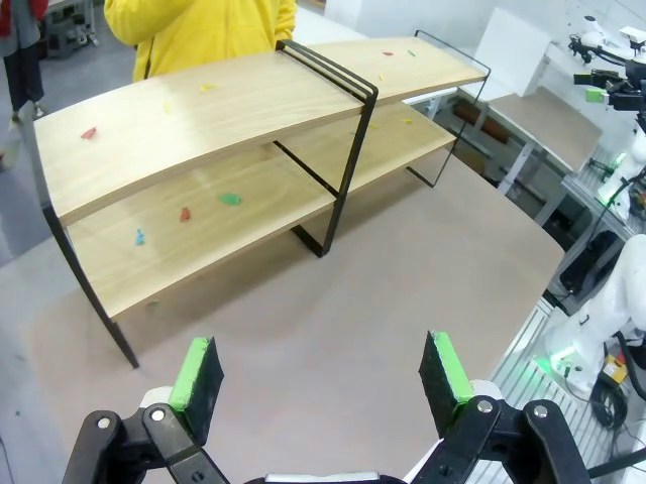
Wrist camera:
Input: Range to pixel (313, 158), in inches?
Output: 26.0 in.
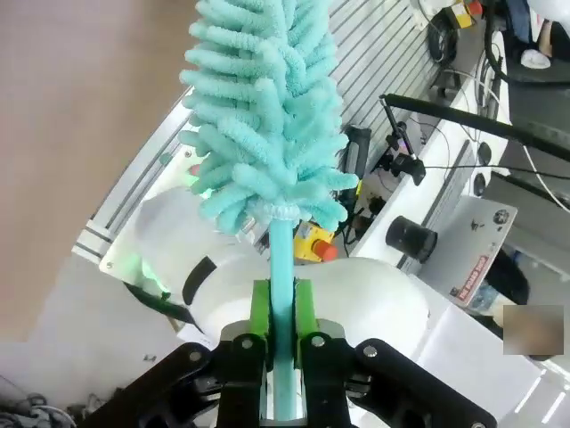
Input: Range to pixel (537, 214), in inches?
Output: 81.2 in.
